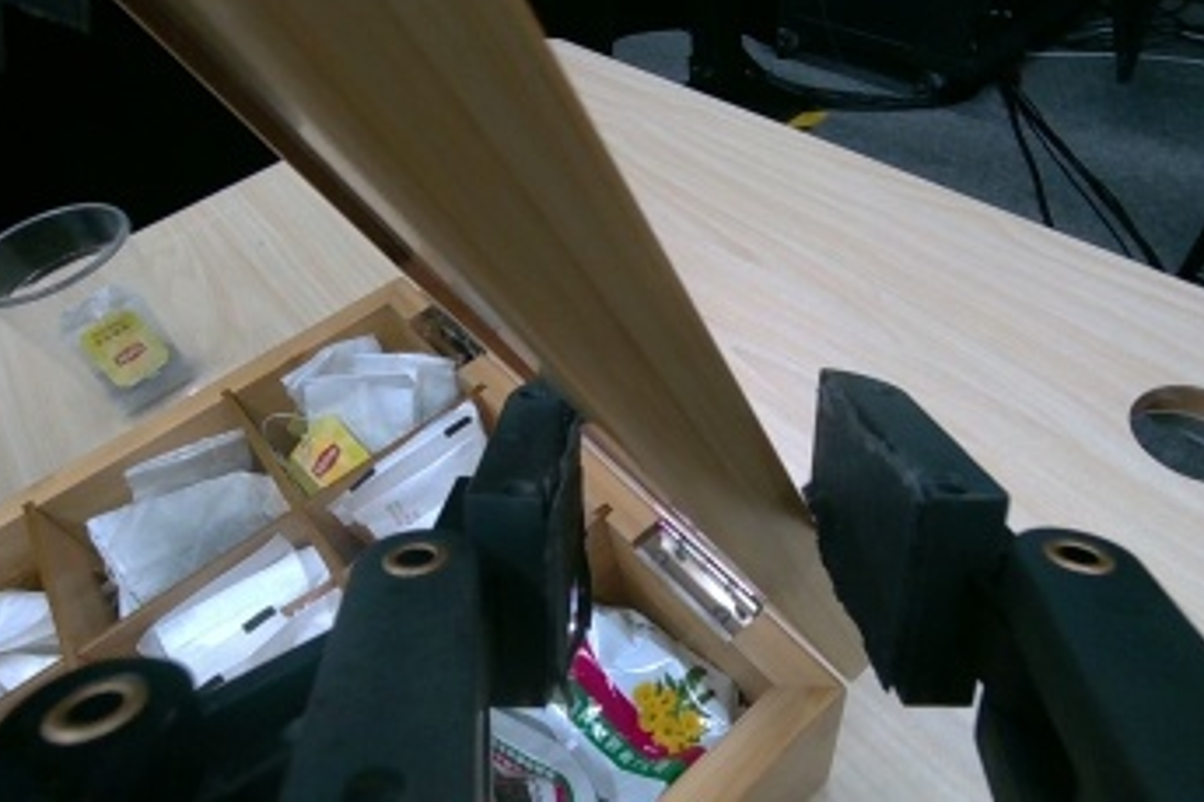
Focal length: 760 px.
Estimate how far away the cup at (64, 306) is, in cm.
33.9
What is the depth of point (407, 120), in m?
0.047
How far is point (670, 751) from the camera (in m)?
0.188
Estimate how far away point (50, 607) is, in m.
0.225
